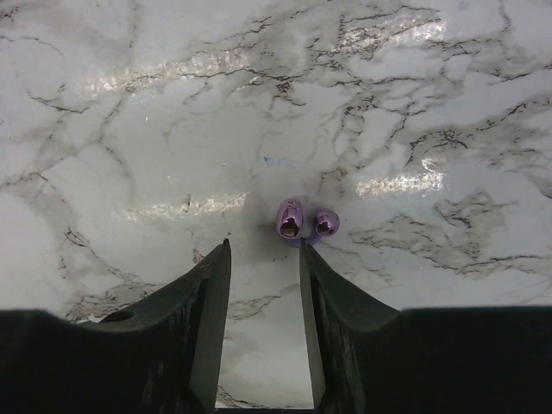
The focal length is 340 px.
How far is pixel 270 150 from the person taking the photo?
0.157 meters

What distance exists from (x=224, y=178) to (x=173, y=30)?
0.068 metres

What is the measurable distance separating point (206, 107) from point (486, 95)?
4.72 inches

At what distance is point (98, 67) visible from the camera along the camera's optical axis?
152 mm

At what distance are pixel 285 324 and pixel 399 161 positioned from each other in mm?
106

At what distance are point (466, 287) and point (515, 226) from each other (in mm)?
38

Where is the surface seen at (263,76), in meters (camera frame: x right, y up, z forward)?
(-0.006, 0.057, 0.146)

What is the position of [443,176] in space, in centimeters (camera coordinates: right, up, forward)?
(7.5, 1.5, 15.2)

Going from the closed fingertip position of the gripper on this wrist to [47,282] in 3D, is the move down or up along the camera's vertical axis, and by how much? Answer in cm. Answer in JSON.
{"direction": "down", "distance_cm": 2.3}

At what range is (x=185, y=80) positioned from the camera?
0.493 feet

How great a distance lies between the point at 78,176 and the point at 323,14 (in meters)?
0.139

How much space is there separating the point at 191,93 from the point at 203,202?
5.1 centimetres

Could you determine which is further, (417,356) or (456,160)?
(456,160)

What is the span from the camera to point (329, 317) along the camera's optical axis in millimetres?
73

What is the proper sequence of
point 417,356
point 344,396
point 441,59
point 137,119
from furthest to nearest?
1. point 137,119
2. point 441,59
3. point 344,396
4. point 417,356

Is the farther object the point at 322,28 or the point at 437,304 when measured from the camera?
the point at 437,304

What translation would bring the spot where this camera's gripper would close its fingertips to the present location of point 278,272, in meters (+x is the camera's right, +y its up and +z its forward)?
(0.006, -0.013, 0.028)

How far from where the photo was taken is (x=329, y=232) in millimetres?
158

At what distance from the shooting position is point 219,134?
0.157 meters

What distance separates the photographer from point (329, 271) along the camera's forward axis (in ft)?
0.357

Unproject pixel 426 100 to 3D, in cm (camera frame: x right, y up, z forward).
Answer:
(6.3, 4.6, 14.3)

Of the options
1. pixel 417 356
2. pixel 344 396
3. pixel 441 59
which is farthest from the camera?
pixel 441 59

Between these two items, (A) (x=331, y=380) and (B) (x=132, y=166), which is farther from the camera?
(B) (x=132, y=166)

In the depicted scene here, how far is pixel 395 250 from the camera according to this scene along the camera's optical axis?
0.546ft

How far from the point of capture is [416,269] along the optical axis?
168mm

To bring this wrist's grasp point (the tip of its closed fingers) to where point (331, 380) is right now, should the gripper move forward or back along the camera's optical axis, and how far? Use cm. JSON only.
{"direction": "back", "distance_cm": 8.1}

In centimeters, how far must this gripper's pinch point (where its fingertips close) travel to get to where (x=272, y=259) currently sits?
2.7
